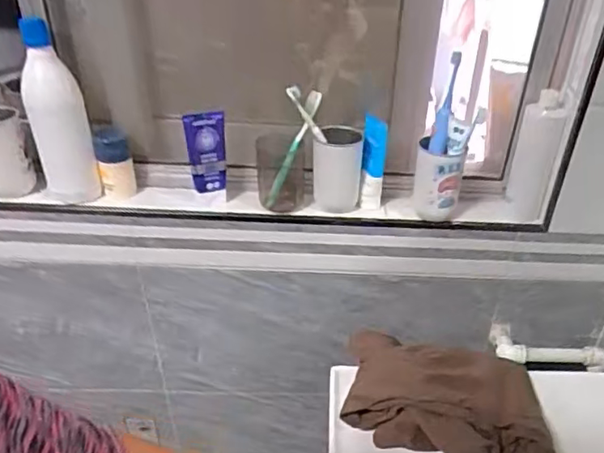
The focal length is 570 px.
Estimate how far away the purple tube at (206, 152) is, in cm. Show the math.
Opposite edges: (202, 112), (211, 193)
True span ≈ 12.7 cm
Span in the image = sqrt((211 - 202)^2 + (193 - 112)^2) = 81 px
Distance from the camera = focal length * true span / span in the image = 570 * 12.7 / 81 = 89.4 cm
